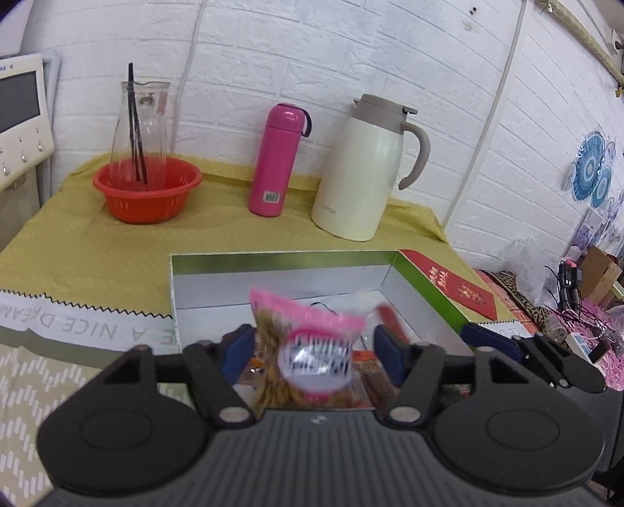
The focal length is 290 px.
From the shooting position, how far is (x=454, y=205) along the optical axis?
69.7 centimetres

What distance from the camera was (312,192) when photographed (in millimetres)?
579

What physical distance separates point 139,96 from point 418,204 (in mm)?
624

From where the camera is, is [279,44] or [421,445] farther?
[279,44]

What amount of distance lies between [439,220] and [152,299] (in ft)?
2.242

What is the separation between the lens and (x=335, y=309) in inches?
13.72

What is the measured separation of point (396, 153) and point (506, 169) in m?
0.451

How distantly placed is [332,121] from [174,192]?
1.068 ft

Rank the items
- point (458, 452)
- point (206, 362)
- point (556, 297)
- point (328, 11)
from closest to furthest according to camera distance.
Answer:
point (458, 452)
point (206, 362)
point (328, 11)
point (556, 297)

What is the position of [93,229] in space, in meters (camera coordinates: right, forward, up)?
(-0.330, 0.324, 0.043)

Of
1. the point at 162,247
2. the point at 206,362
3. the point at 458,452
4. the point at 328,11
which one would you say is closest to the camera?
the point at 458,452

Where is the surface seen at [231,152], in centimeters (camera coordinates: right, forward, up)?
(-17.1, 50.7, 20.3)

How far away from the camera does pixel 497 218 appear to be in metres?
0.765

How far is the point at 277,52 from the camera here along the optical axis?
0.418m

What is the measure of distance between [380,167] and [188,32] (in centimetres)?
42.7

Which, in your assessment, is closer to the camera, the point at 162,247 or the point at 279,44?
the point at 162,247

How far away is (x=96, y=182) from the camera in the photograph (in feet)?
1.038

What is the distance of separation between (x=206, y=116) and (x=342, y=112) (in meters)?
0.257

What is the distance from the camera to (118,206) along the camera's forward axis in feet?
1.117

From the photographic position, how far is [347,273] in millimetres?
355

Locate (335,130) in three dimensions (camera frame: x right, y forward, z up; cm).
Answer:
(2.8, 52.9, 25.3)

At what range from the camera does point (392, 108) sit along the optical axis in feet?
1.392

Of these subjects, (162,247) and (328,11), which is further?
(328,11)
